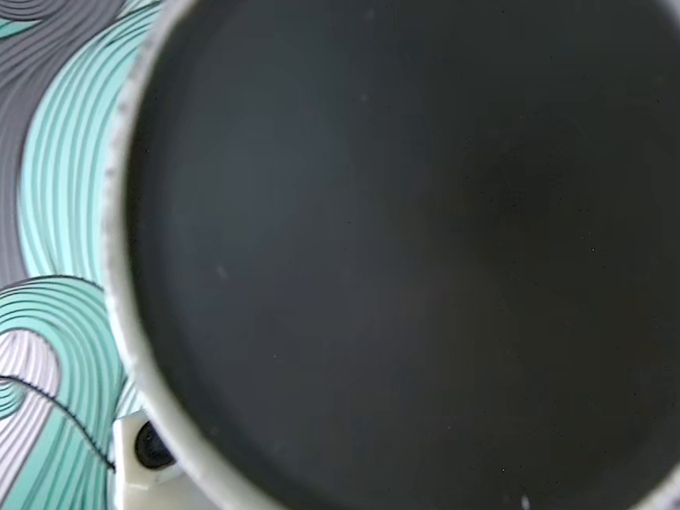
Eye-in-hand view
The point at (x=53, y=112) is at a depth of 67.8 cm.
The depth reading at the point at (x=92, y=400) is 69.7 cm.
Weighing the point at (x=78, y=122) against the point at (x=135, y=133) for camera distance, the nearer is the point at (x=135, y=133).
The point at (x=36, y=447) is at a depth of 69.6 cm.
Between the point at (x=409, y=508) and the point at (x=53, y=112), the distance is 72.0 cm.
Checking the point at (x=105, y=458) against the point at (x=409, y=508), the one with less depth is the point at (x=409, y=508).
